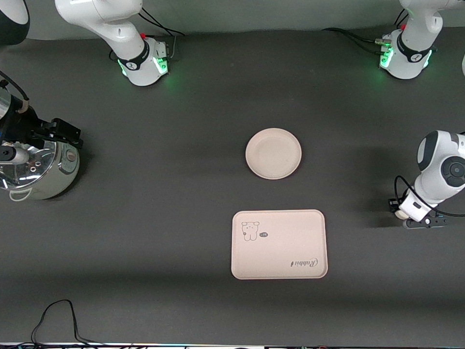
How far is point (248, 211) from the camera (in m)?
1.07
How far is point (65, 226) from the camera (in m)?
1.08
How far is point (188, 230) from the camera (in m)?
1.06
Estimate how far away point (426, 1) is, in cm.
90.9
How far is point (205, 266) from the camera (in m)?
1.01
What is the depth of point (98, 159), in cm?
116.5
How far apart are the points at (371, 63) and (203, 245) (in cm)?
94.5
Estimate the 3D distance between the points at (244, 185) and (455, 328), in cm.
76.9
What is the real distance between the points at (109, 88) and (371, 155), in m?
1.05
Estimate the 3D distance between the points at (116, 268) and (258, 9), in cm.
108.3
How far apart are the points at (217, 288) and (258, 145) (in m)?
0.50
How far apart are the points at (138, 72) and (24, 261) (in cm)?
76.1
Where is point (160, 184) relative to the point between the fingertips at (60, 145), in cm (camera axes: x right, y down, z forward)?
7.2, 9.8, 42.9
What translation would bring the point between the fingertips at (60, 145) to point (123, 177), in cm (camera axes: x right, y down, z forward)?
-6.4, 7.4, 44.4
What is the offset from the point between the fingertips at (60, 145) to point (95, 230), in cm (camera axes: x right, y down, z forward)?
-13.1, 25.2, 38.2
